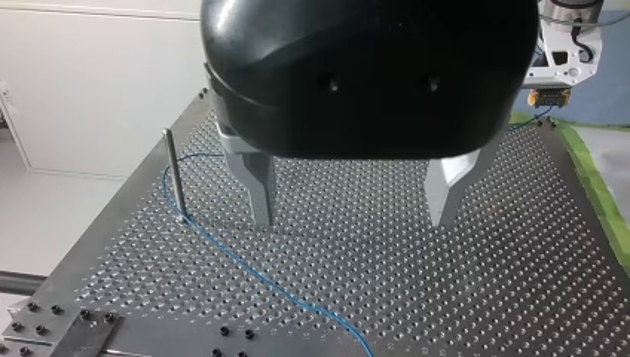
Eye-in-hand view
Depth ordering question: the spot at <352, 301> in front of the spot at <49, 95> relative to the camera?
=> yes
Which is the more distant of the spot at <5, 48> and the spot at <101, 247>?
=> The farther one is the spot at <5, 48>.
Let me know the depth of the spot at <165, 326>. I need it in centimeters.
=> Estimated at 54.3 centimeters.
